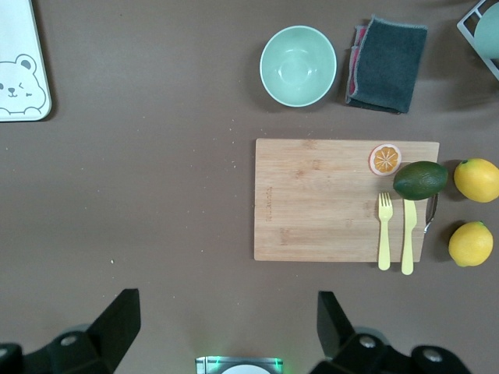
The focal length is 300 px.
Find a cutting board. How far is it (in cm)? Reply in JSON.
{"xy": [317, 188], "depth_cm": 55.6}
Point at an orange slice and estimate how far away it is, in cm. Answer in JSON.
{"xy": [385, 159], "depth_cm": 53.6}
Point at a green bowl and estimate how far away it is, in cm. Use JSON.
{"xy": [299, 56], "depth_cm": 49.8}
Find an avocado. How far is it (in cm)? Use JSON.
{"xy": [419, 179], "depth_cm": 49.3}
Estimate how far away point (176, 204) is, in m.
0.58
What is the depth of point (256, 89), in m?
0.53
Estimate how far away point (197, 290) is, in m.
0.63
